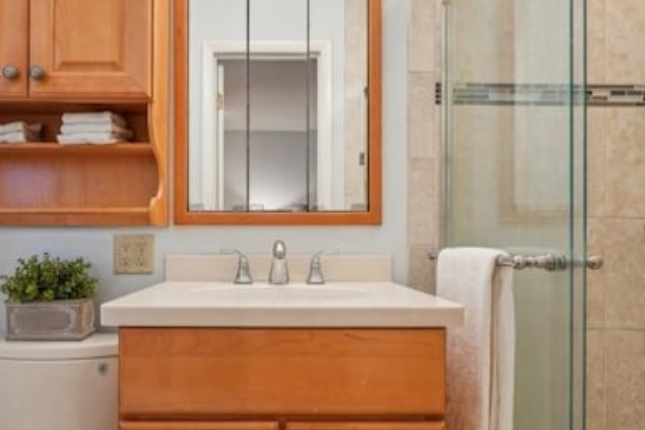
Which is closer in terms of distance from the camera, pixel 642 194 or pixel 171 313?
pixel 171 313

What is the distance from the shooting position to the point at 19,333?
4.66 feet

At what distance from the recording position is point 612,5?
5.74 ft

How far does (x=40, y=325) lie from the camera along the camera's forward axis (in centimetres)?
143

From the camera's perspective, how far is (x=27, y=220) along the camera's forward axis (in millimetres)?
1570

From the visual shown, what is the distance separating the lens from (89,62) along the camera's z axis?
4.71 feet

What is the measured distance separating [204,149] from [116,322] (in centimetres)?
75

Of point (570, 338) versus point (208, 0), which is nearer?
point (570, 338)

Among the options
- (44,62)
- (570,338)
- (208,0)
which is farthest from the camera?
(208,0)

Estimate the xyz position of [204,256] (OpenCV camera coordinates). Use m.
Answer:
(-0.36, 0.13, 1.65)

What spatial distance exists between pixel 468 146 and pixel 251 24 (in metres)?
0.73

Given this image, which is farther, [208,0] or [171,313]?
[208,0]

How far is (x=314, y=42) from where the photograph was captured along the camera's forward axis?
1.70m

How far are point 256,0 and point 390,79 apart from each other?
46 cm

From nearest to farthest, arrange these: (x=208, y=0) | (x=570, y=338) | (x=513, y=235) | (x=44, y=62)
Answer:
1. (x=570, y=338)
2. (x=513, y=235)
3. (x=44, y=62)
4. (x=208, y=0)

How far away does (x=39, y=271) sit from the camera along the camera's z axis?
1.47 metres

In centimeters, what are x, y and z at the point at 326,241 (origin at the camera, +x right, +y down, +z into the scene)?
(1, 8, 170)

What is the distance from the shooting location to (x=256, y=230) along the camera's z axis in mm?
1687

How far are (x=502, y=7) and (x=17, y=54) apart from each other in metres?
1.19

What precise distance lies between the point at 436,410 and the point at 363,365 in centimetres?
17

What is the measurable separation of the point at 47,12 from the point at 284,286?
96 centimetres

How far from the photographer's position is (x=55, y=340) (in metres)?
1.43

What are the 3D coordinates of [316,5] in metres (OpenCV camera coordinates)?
(-0.02, -0.62, 1.71)
